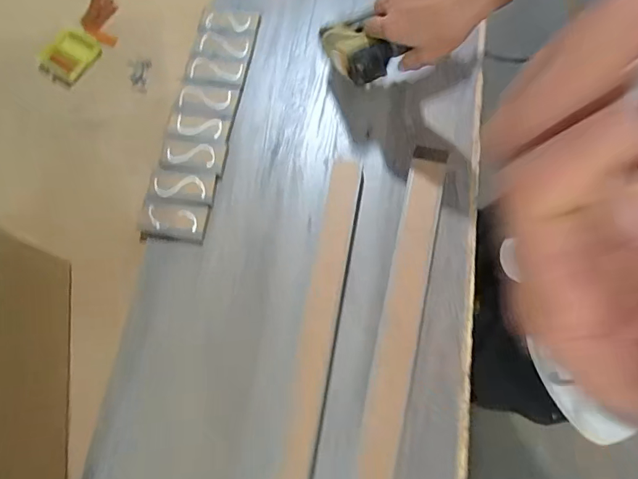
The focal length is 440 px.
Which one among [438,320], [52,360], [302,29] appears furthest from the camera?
[302,29]

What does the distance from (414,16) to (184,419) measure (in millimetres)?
520

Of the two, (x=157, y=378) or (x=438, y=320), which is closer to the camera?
(x=438, y=320)

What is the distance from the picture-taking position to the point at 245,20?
1.961 ft

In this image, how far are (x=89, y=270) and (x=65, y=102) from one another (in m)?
0.224

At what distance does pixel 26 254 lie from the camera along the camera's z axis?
54.2 cm

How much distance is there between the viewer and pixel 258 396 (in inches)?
22.08

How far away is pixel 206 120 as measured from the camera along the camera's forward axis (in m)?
0.557

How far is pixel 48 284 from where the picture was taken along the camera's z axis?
55.6cm

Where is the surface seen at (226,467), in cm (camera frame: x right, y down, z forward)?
(-10.8, 26.8, 51.2)

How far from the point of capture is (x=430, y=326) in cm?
46.2

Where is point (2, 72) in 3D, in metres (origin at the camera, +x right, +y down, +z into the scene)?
(-0.446, -0.235, 0.612)

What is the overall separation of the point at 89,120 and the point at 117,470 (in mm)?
429

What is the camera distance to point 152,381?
551mm

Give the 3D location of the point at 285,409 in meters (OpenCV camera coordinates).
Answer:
(-0.043, 0.215, 0.550)

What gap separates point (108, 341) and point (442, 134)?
19.97 inches

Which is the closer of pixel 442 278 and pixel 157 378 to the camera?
pixel 442 278

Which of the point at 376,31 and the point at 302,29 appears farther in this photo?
the point at 302,29

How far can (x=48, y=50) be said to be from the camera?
0.606 metres

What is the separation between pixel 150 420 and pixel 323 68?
49.8cm

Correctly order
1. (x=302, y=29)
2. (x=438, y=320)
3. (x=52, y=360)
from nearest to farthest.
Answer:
1. (x=438, y=320)
2. (x=52, y=360)
3. (x=302, y=29)

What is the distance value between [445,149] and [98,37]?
511 mm

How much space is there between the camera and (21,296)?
1.773ft
